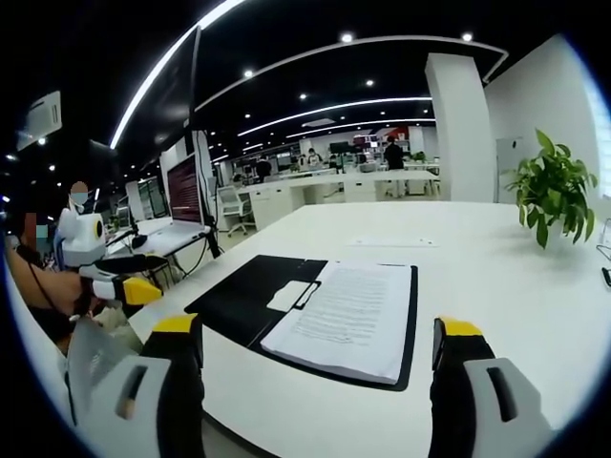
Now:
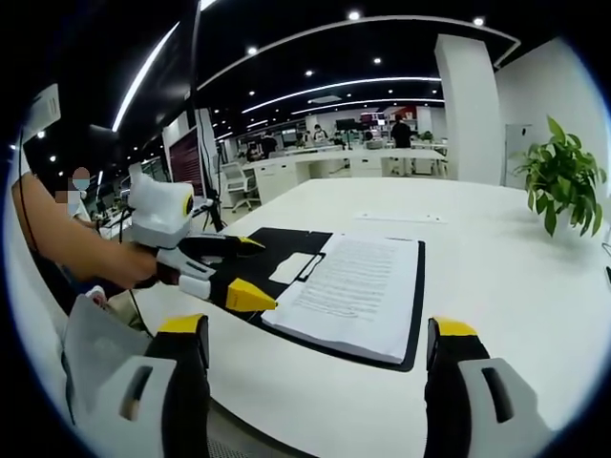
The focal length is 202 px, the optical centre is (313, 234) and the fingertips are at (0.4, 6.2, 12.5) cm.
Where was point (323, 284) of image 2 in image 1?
[319, 312]
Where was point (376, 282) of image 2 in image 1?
[370, 309]
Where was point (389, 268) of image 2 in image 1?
[382, 294]
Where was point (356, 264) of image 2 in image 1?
[351, 292]
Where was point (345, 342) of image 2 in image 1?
[341, 366]
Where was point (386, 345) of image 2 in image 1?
[380, 368]
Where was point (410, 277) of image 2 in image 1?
[404, 302]
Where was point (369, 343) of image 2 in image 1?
[364, 366]
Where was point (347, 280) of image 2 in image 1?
[342, 307]
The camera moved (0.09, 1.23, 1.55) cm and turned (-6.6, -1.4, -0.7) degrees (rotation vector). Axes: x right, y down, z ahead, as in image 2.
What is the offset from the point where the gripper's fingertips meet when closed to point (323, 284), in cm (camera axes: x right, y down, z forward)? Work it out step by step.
Same point in image 1: (319, 312)
Lens distortion: small
With the camera's turn undone = (319, 312) rotated by (6.6, 1.4, 0.7) degrees = (323, 286)
Disparity in y = 286 - 284 = 2 px, too small to triangulate
Depth by eye ≈ 34.2 cm
Right of the camera ≈ 1.7 cm
Down from the camera ≈ 8.8 cm
From the fingertips = (right, down, depth) - fingertips = (1.7, 8.8, 34.2) - (0.4, 6.2, 12.5) = (1.3, 2.6, 21.7) cm
Is that point where the fingertips would close? no
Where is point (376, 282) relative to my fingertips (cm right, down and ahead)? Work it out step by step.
Same point in image 1: (370, 309)
Lens distortion: small
With the camera's turn undone = (370, 309) rotated by (6.6, 1.4, 0.7) degrees = (373, 285)
Disparity in x = 373 - 376 = -3 px, too small to triangulate
Depth by eye ≈ 32.3 cm
Right of the camera ≈ 10.7 cm
Down from the camera ≈ 8.2 cm
From the fingertips = (right, down, depth) - fingertips = (10.7, 8.2, 32.3) - (0.4, 6.2, 12.5) = (10.3, 2.0, 19.8) cm
Is that point where the fingertips would close? no
